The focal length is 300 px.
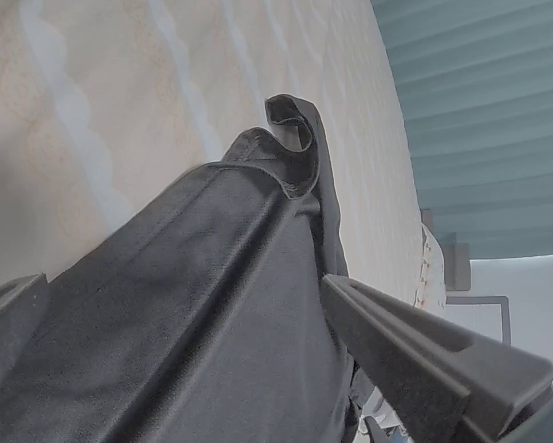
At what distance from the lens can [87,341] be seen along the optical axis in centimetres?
10.6

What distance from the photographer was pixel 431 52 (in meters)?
1.22

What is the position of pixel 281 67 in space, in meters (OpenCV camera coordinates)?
(0.011, -0.136, 0.250)

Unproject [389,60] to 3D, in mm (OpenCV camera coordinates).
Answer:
(587, -723, 1315)

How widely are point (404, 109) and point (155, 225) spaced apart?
1.58 metres

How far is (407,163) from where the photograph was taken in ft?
3.75

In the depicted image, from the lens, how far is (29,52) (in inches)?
2.93

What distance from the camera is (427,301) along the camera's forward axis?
3.847ft

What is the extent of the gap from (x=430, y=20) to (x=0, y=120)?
5.179ft

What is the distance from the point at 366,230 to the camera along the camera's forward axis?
487 millimetres

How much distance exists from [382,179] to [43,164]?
0.63 metres

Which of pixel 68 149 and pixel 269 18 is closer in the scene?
pixel 68 149

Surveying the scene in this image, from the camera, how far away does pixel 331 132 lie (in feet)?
1.16

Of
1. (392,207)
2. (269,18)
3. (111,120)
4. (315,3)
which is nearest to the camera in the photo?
(111,120)

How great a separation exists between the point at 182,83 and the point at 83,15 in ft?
0.22

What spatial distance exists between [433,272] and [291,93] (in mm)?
1269

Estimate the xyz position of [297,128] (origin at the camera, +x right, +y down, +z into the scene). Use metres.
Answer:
(0.021, -0.079, 0.256)

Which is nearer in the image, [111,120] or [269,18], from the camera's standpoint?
[111,120]

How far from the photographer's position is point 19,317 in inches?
2.62

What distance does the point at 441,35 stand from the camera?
115.9 cm

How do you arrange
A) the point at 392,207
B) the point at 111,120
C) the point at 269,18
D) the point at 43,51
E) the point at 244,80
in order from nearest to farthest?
the point at 43,51 < the point at 111,120 < the point at 244,80 < the point at 269,18 < the point at 392,207

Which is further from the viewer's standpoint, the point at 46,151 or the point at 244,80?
the point at 244,80
